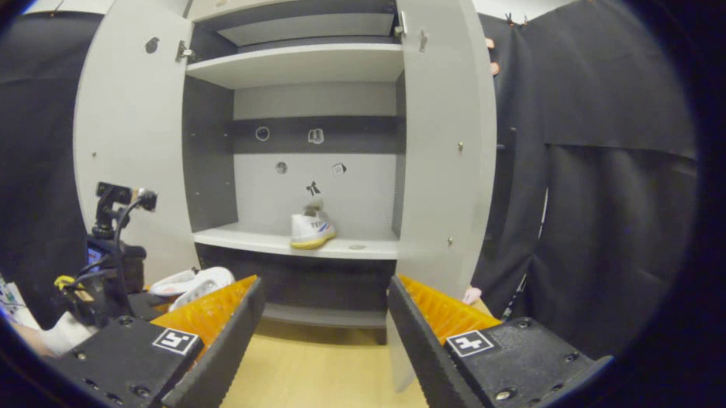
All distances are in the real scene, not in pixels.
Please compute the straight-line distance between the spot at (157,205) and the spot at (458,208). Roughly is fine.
roughly 20in
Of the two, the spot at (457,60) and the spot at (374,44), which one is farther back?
The spot at (374,44) is more distant.
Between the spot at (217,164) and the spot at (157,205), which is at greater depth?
The spot at (217,164) is deeper.
